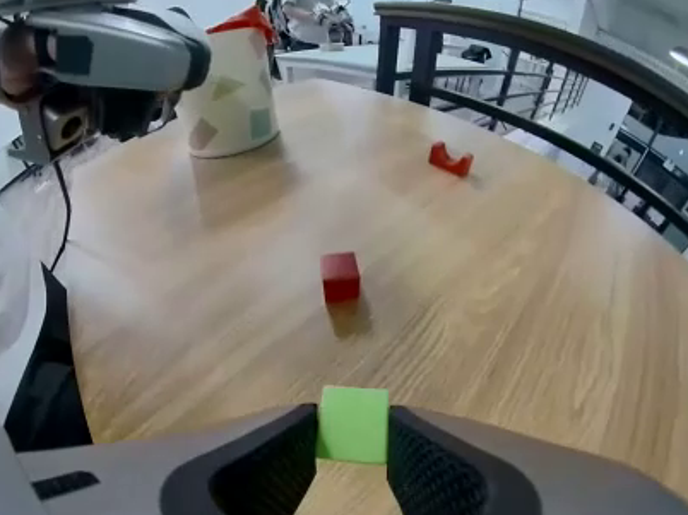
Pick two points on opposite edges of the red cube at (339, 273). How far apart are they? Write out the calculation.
Real size ≈ 4.1 cm
Endpoints: (337, 254), (343, 301)
Size in pixels = √((343 − 337)² + (301 − 254)²) = 47 px
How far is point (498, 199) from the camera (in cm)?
33.1
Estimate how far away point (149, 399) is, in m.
0.164
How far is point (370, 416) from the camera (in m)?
0.116
